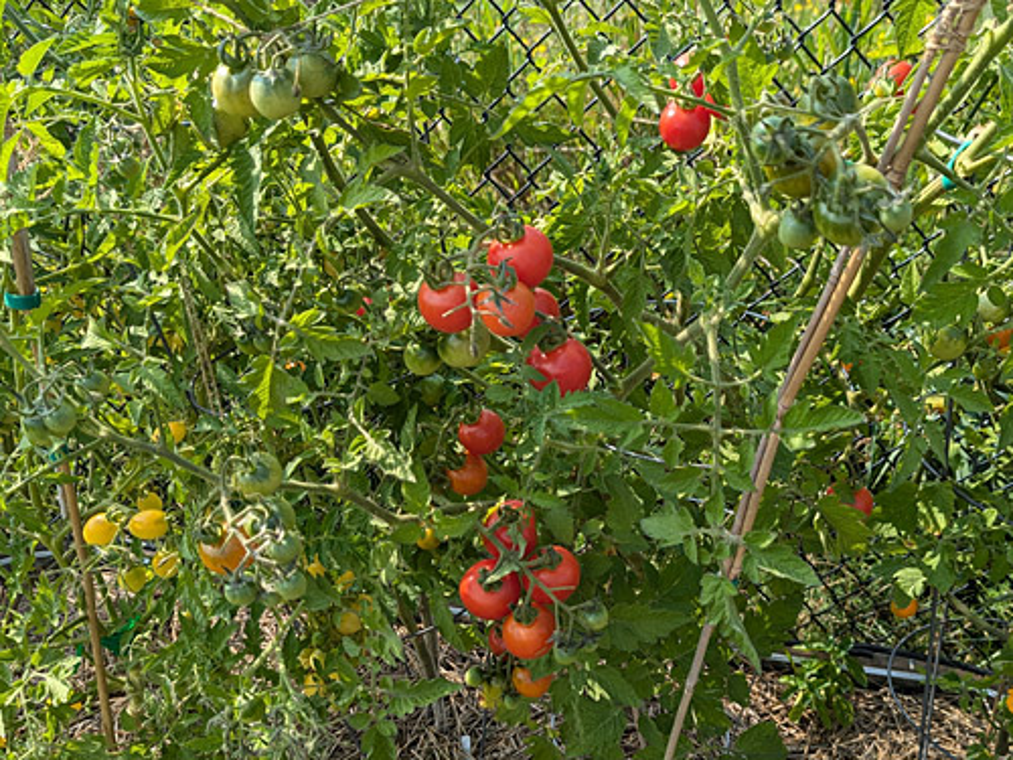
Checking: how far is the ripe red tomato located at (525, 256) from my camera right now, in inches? Approximately 31.6in.
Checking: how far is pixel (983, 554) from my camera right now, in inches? Approximately 40.1in.
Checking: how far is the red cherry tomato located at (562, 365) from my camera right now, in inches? Approximately 33.4in.
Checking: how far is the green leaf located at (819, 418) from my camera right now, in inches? Approximately 29.3in.
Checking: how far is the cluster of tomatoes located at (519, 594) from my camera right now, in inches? Approximately 35.1in.
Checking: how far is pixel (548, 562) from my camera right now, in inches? Approximately 33.9in.
